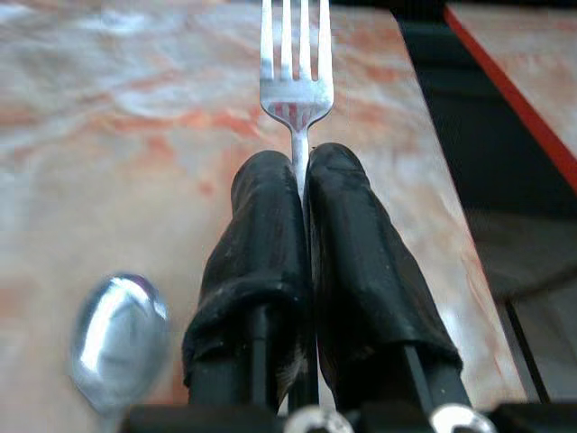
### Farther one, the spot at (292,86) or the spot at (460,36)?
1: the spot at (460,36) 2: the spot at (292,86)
1

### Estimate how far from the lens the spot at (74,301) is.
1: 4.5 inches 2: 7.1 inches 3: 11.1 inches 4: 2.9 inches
2

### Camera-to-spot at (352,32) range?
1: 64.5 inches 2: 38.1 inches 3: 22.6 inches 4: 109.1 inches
3

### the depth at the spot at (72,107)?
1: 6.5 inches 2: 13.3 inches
2

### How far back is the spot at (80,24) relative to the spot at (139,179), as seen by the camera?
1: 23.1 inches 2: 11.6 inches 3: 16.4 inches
2

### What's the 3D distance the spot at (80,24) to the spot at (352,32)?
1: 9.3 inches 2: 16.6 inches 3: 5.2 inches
2

